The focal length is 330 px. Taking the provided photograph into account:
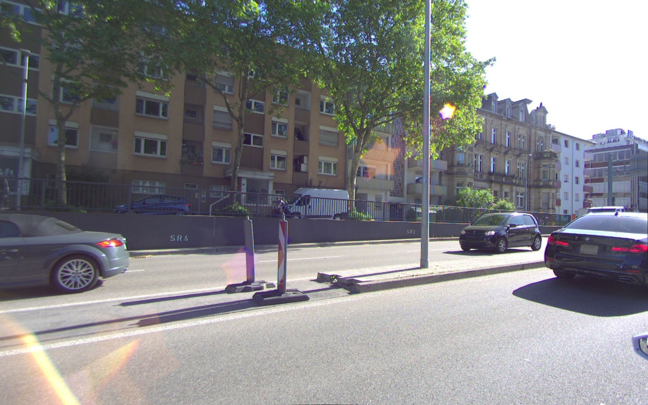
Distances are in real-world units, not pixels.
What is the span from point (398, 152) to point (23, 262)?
111 feet

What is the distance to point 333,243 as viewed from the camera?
15424 millimetres

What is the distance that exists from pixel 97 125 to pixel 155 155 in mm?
4104

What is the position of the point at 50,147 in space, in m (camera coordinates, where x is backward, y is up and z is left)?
(-21.15, 3.49, 17.56)

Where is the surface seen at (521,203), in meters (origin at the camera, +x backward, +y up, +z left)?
(-48.61, 0.22, -28.55)

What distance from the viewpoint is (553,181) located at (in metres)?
52.5

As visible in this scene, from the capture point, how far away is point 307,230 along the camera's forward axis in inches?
605

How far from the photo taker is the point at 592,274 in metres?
5.67

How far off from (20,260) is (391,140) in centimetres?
3313

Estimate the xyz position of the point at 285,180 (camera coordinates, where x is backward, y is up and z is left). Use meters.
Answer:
(-29.24, 2.04, 3.64)

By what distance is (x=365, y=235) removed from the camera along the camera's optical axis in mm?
17049

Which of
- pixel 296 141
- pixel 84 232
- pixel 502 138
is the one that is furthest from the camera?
pixel 502 138

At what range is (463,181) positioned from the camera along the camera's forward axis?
38495mm

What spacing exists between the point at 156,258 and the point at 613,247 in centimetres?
801

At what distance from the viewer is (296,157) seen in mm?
31710

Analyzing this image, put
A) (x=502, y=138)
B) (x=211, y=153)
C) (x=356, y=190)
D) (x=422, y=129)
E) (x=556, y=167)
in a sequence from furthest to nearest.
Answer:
(x=556, y=167) > (x=502, y=138) > (x=356, y=190) > (x=211, y=153) > (x=422, y=129)

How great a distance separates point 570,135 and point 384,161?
41.3 metres

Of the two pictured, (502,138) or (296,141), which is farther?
(502,138)

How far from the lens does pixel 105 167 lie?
74.3ft

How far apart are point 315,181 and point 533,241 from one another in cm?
2492

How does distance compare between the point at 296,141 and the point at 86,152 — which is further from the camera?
the point at 296,141

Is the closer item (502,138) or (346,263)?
(346,263)

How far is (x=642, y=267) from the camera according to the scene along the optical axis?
530 cm
